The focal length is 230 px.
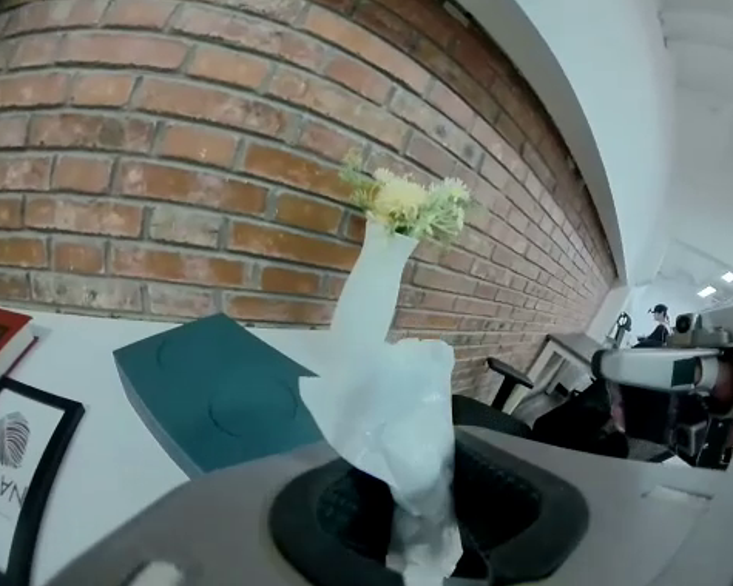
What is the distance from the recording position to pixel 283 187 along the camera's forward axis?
0.351m

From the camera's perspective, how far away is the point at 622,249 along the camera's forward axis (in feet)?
2.745

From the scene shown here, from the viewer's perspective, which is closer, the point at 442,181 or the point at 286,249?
the point at 286,249

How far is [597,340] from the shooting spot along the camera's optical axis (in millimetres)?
1605

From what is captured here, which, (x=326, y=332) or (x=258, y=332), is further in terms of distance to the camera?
(x=326, y=332)

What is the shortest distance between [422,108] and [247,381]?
496mm

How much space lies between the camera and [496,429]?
69.5 centimetres

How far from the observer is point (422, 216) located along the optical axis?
27.2 centimetres

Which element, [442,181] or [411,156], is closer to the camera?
[411,156]

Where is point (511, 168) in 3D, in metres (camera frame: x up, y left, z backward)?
(0.334, -0.356, -0.495)

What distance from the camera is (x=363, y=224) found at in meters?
0.429

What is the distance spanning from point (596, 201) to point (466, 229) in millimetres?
707

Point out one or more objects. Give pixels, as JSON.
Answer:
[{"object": "wad", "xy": [394, 421]}]

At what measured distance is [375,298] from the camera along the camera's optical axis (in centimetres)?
33.9

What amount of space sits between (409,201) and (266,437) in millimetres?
282

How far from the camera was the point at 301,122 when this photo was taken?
12.53 inches

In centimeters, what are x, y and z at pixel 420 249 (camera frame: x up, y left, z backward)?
(9.8, -11.6, -50.1)

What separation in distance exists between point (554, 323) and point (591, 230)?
1.908 feet
